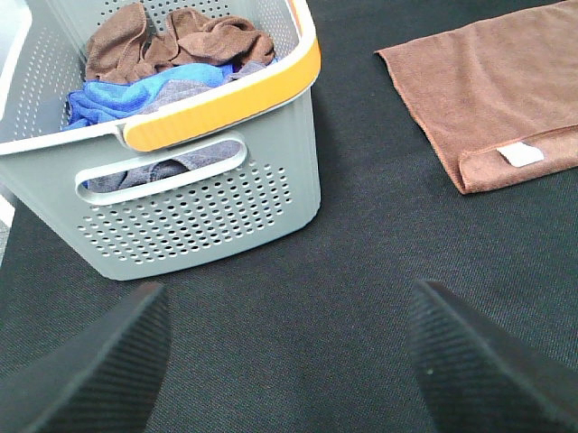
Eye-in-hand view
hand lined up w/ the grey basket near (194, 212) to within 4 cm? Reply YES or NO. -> NO
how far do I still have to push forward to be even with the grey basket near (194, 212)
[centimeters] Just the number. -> 23.7
